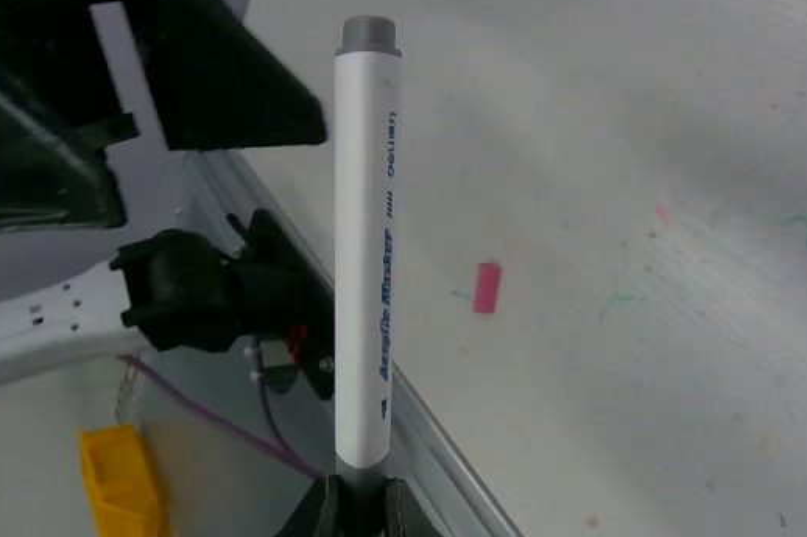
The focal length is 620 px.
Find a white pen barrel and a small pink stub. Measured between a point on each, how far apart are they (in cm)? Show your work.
White pen barrel: pixel (368, 58), depth ~ 11.1 cm
Small pink stub: pixel (489, 271), depth ~ 38.0 cm
Difference across the image ~ 7.5 cm
Depth difference = 38.0 - 11.1 = 26.9 cm
Total distance = sqrt(difference across the image**2 + depth difference**2) = sqrt(7.5**2 + 26.9**2) = 27.9 cm
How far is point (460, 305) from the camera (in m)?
0.406
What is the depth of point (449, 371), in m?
0.420
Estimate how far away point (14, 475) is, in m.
2.009
